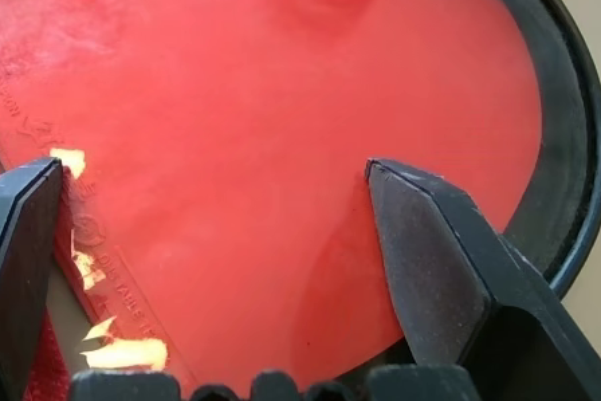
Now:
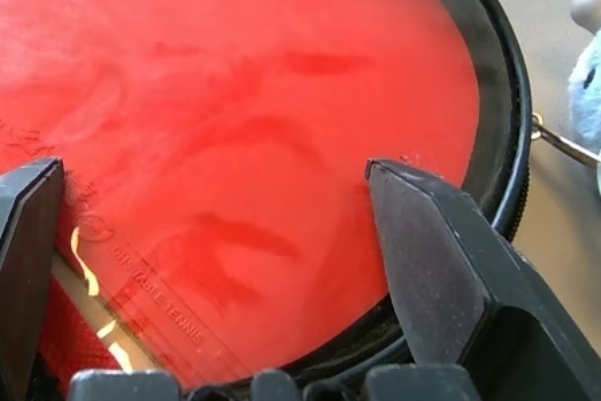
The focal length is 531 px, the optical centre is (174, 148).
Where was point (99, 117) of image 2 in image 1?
[117, 116]
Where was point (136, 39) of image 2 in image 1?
[174, 37]
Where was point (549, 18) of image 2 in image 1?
out of view
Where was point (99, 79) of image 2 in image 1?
[127, 76]
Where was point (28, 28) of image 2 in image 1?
[67, 11]
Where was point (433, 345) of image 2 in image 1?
on the gripper
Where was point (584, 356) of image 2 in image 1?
on the gripper
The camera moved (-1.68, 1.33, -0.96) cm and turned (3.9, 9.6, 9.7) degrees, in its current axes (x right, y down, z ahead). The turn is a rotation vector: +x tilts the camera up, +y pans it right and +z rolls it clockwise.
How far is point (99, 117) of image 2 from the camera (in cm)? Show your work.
In image 1: (117, 116)
Lens distortion: small
Corrected for the turn = (117, 116) rotated by (-3.9, -9.6, -9.7) degrees = (23, 170)
Parallax in x = 23 - 99 = -76 px
Pixels from centre = 23 - 174 = -151 px
Depth = (focal length * move right - pixels from centre * move ahead) / parallax = (531 * (-1.68) - (-151) * (-0.96)) / (-76) = (-892.08 - 144.96) / (-76) = -1037.04 / (-76) = 13.6 cm
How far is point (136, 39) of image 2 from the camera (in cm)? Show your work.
In image 1: (174, 37)
Lens distortion: small
Corrected for the turn = (174, 37) rotated by (-3.9, -9.6, -9.7) degrees = (69, 82)
Parallax in x = 69 - 136 = -67 px
Pixels from centre = 69 - 174 = -105 px
Depth = (focal length * move right - pixels from centre * move ahead) / parallax = (531 * (-1.68) - (-105) * (-0.96)) / (-67) = (-892.08 - 100.8) / (-67) = -992.88 / (-67) = 14.8 cm
